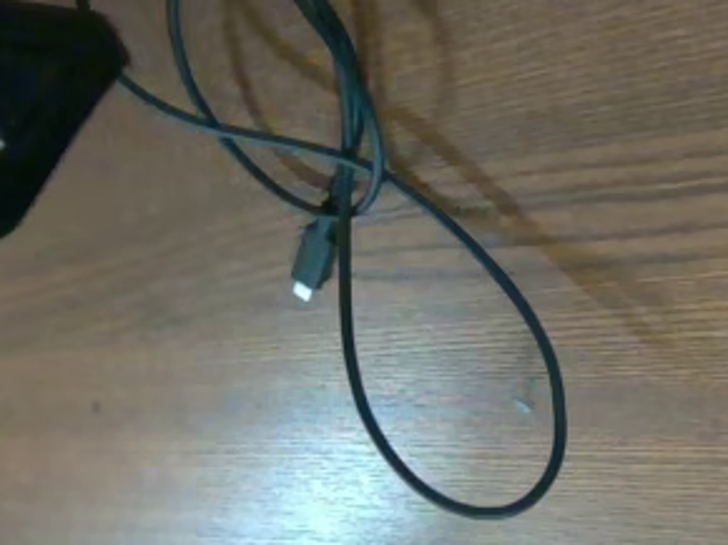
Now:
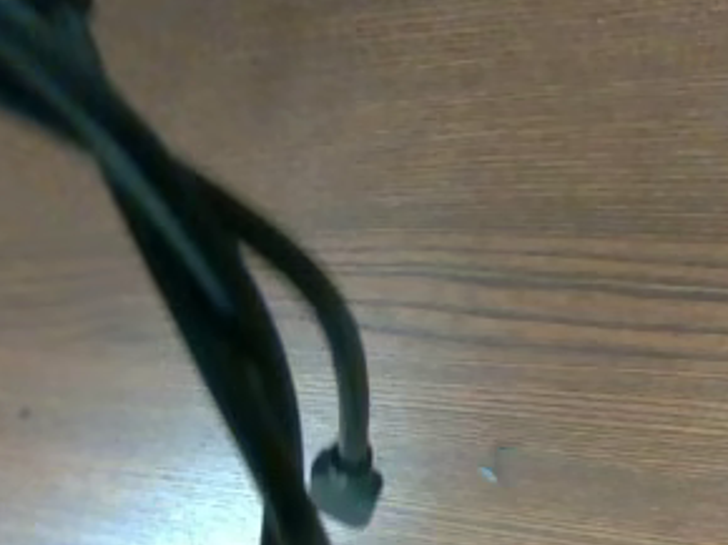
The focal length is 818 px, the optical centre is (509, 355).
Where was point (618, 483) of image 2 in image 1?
[654, 399]
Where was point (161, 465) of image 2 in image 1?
[223, 440]
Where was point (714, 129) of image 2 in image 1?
[691, 3]
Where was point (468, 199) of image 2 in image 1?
[453, 128]
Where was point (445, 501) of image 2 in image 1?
[487, 439]
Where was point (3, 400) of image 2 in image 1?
[76, 398]
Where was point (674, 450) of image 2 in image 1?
[705, 357]
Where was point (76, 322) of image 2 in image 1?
[121, 315]
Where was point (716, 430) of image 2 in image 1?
out of view
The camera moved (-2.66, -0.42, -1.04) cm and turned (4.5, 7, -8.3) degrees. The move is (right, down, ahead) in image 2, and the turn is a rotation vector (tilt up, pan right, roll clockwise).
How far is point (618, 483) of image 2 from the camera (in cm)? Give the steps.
Match in image 1: (654, 399)
Lens distortion: small
Corrected for the turn = (654, 399) rotated by (-4.5, -7, 8.3) degrees = (541, 476)
Shift in x = 541 − 618 = -77 px
Pixels from centre = 541 − 509 = 32 px
Depth = (focal length × move right − pixels from centre × move ahead) ÷ shift = (818 × (-2.66) − 32 × (-1.04)) ÷ (-77) = (-2175.88 − (-33.28)) ÷ (-77) = -2142.6 ÷ (-77) = 27.8 cm
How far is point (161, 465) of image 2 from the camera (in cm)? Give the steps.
Match in image 1: (223, 440)
Lens distortion: small
Corrected for the turn = (223, 440) rotated by (-4.5, -7, 8.3) degrees = (87, 459)
Shift in x = 87 − 161 = -74 px
Pixels from centre = 87 − 509 = -422 px
Depth = (focal length × move right − pixels from centre × move ahead) ÷ shift = (818 × (-2.66) − (-422) × (-1.04)) ÷ (-74) = (-2175.88 − 438.88) ÷ (-74) = -2614.76 ÷ (-74) = 35.3 cm
